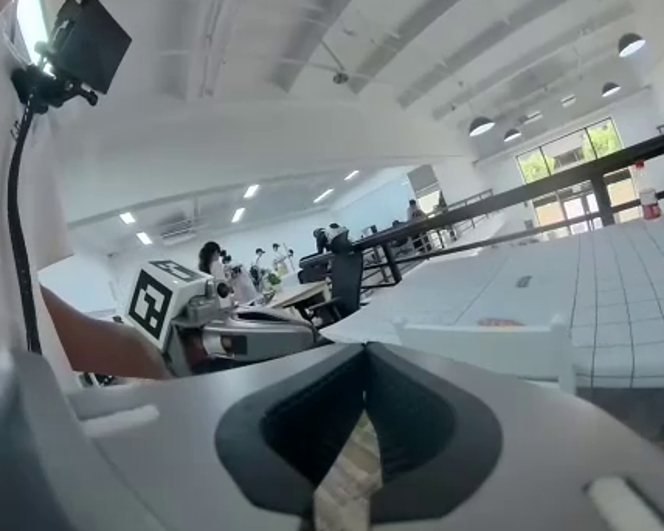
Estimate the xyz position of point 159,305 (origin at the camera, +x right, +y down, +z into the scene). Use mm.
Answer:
(-163, 40, 202)

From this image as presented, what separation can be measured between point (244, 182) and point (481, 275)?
109.44 inches

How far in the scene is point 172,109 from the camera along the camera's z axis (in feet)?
7.685

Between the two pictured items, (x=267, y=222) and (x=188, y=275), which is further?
(x=267, y=222)

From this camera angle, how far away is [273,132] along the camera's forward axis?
294.5 centimetres

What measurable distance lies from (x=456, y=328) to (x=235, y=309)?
39.4 centimetres

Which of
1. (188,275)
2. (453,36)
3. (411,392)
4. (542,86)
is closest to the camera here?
(411,392)

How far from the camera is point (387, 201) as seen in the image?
4991mm

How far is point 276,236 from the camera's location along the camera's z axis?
5059mm

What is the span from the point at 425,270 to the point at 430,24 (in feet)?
11.163

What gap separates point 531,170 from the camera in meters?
4.041

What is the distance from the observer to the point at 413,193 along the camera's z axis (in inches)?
191.88

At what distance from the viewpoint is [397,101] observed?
392.1cm

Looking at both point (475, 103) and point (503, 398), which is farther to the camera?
point (475, 103)

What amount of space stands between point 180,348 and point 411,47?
14.113ft

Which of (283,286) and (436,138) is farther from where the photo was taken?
(436,138)

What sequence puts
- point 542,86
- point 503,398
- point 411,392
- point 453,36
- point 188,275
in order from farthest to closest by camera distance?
point 542,86
point 453,36
point 188,275
point 411,392
point 503,398

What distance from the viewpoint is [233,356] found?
21.2 centimetres

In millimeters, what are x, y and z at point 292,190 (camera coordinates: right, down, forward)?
(-904, -1644, 5029)

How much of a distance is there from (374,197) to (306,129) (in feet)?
7.929

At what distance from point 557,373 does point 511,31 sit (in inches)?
189.58

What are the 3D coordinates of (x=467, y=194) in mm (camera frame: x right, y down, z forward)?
(3068, -1566, 4586)

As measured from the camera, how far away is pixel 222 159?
264.1 centimetres
